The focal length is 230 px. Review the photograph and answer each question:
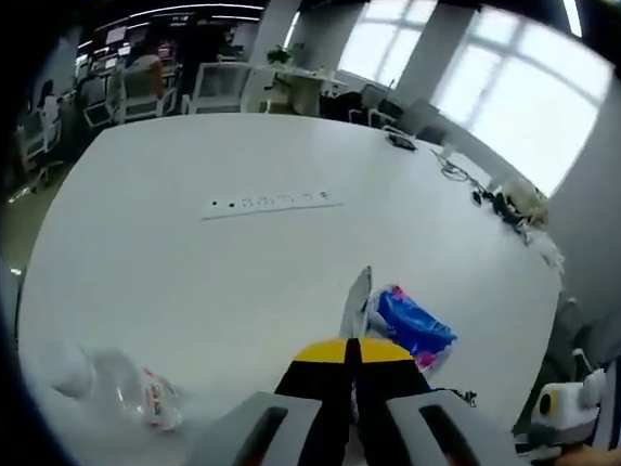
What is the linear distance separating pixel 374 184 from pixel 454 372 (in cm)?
48.8

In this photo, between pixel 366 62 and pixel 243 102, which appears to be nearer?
pixel 243 102

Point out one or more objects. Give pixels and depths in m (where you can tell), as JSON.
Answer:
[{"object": "clear plastic packet", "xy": [356, 297]}, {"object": "clear plastic bottle", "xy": [129, 391]}, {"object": "white power strip", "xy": [269, 202], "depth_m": 0.432}]

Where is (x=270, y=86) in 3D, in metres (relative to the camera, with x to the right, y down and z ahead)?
(-0.976, -3.126, 4.160)

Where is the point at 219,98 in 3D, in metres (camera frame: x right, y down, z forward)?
(-0.750, -1.041, 1.472)

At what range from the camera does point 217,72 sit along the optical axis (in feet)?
4.18

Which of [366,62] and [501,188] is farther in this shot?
[366,62]

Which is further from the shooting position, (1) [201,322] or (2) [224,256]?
(2) [224,256]

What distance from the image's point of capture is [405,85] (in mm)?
2385

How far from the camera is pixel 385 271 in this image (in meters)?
0.37

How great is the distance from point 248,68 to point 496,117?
230.4 cm

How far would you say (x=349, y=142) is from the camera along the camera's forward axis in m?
0.80

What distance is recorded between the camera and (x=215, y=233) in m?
0.35

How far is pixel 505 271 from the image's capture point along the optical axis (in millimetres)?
469

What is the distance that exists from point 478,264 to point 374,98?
2580 millimetres

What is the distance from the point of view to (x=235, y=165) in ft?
1.65

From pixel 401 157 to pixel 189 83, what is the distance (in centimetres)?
200.5

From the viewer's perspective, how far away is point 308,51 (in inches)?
166.18
